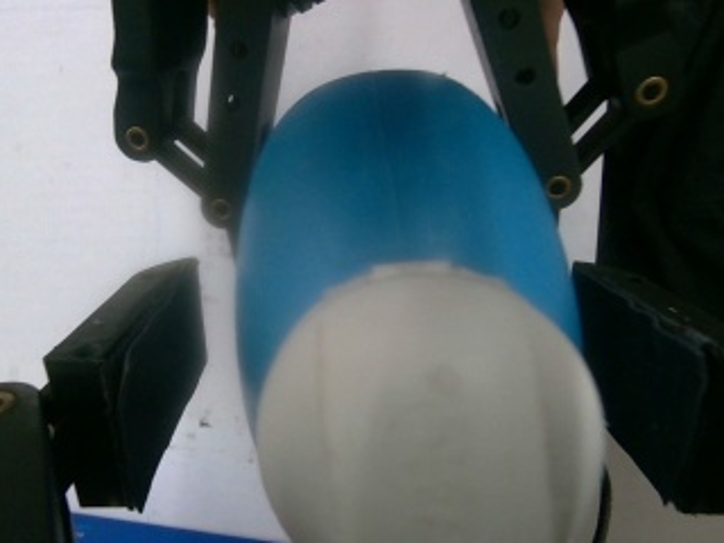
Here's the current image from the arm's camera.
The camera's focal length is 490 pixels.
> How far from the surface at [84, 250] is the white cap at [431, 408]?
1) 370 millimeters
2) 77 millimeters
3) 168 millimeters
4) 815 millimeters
1
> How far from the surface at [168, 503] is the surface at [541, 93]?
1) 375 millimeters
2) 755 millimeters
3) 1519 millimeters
1
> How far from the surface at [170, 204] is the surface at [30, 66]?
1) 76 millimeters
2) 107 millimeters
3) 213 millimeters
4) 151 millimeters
4
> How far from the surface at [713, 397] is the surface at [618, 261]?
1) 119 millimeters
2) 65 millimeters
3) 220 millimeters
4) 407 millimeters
4
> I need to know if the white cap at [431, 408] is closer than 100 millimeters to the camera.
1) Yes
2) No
1
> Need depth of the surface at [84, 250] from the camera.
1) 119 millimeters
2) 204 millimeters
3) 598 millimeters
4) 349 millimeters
4
